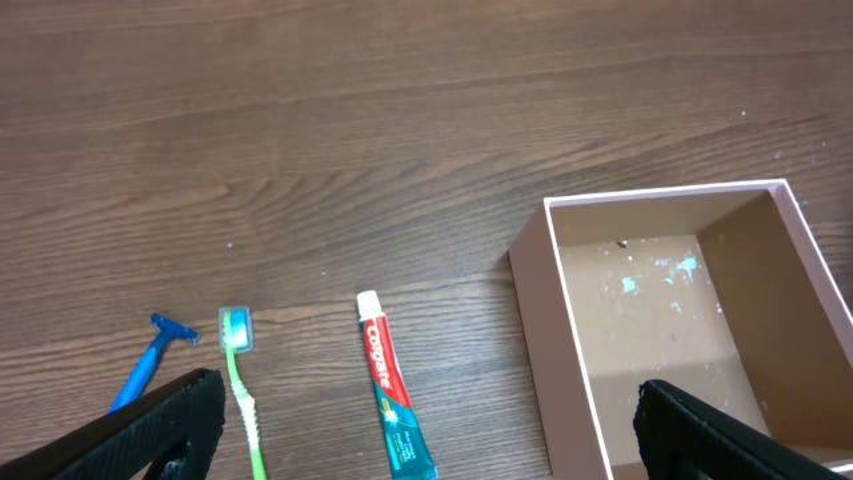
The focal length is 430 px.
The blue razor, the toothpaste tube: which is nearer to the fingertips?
toothpaste tube
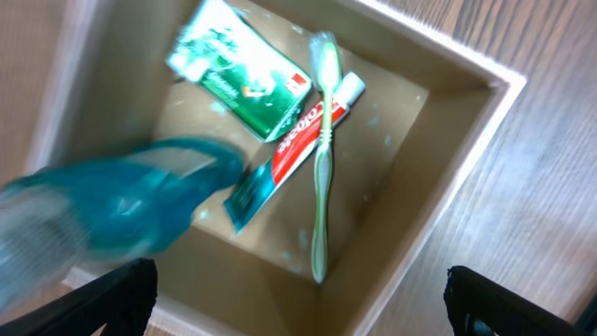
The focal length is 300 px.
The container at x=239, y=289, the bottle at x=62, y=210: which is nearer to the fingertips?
bottle
